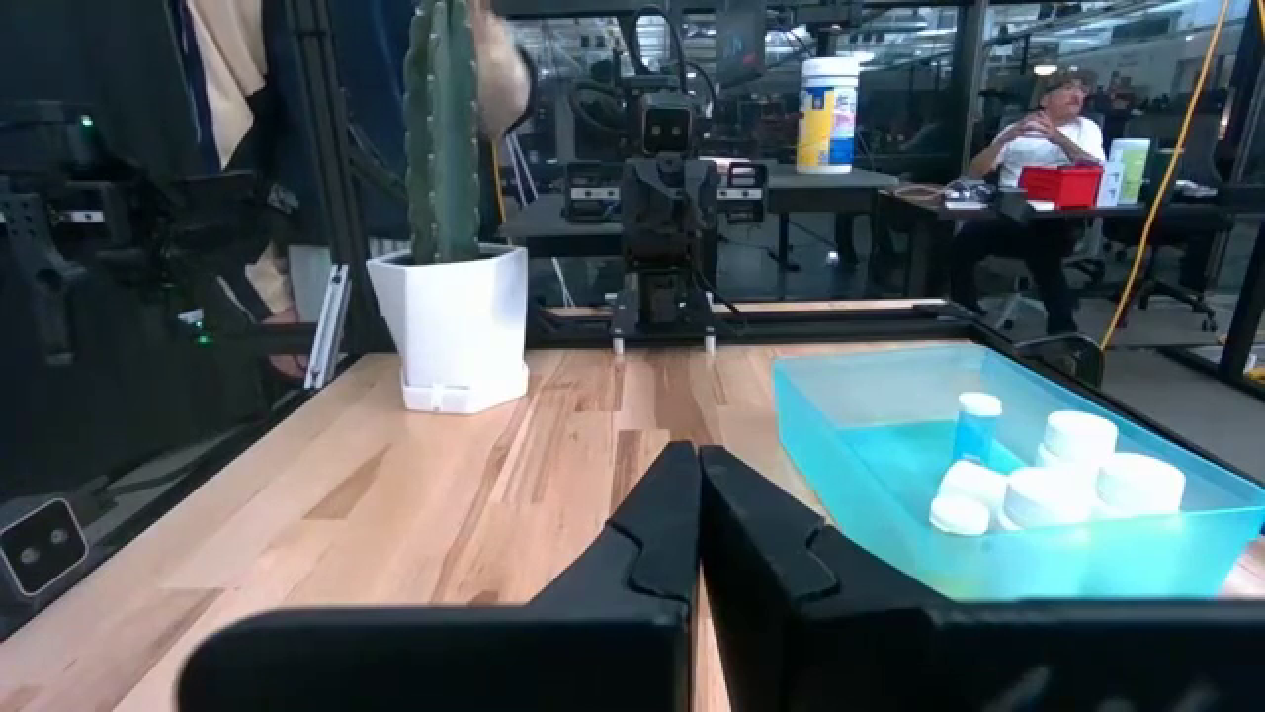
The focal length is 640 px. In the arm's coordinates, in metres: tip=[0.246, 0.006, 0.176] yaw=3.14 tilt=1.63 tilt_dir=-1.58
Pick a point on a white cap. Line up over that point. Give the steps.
White cap: at (959, 515)
Where the gripper would land: below the picture
Offset right in the picture ≈ 0.142 m
Offset up in the picture ≈ 0.183 m
Picture right, in the arm's axes = (cos(yaw), sin(yaw)) = (cos(3.14), sin(3.14)) = (-1.000, 0.002)
Picture up, in the arm's axes = (-sin(yaw), cos(yaw)) = (-0.002, -1.000)
Move = offset right × picture right + offset up × picture up = 0.142 × (-1.000, 0.002) + 0.183 × (-0.002, -1.000) = (-0.142, -0.183) m
Target = tip + move = (0.246, 0.006) + (-0.142, -0.183) = (0.104, -0.177) m
Length of the move = √((-0.142)² + (-0.183)²) = 0.232 m
Lined up to begin with (within 0.02 m)? 0.232 ≥ 0.02, so no
